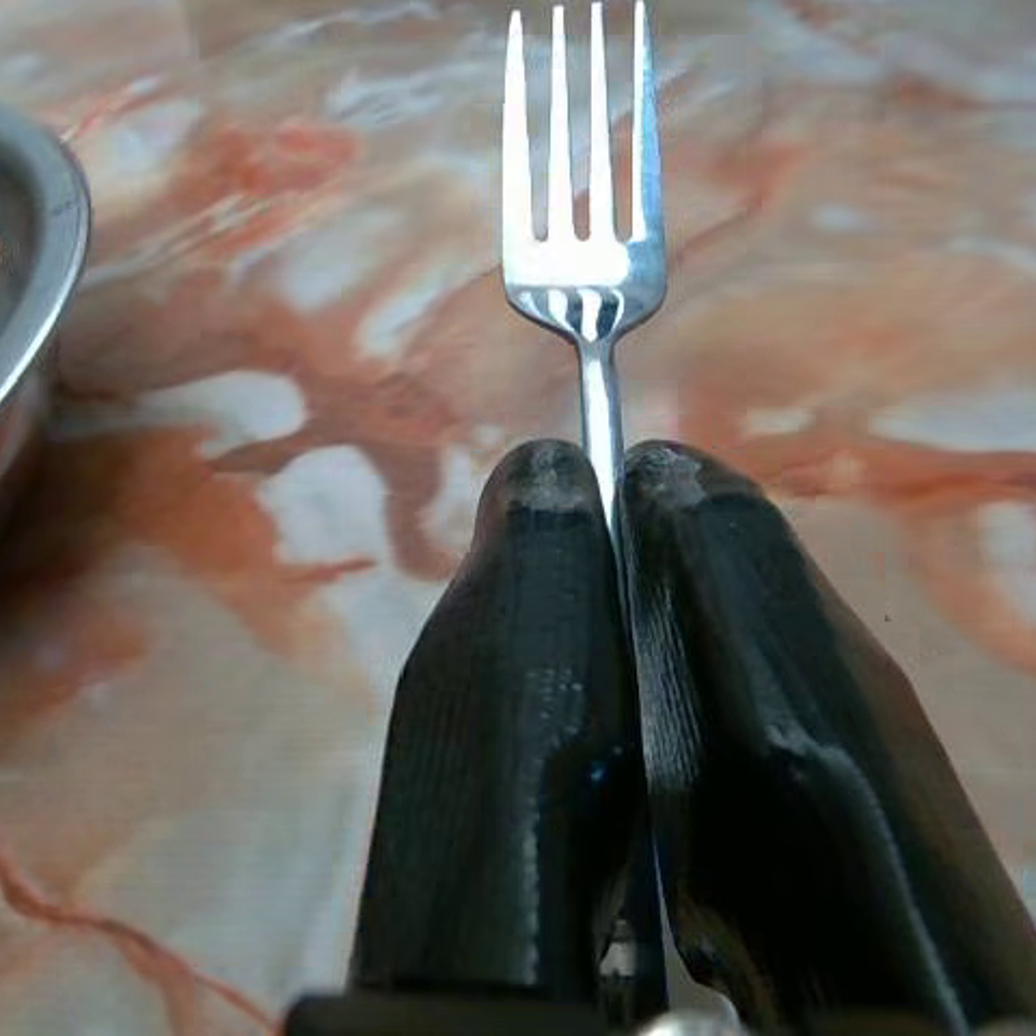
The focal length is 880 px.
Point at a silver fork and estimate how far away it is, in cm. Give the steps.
Pixel: (592, 285)
Edges: (505, 280), (664, 272)
Size in the image = √((664 - 505)² + (280 - 272)²) = 159 px
Physical size ≈ 2.5 cm
Distance from the camera = focal length · physical size / size in the image = 880 · 2.5 / 159 = 13.8 cm
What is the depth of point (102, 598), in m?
0.15
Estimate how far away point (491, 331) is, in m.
0.19
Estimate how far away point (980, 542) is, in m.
0.14
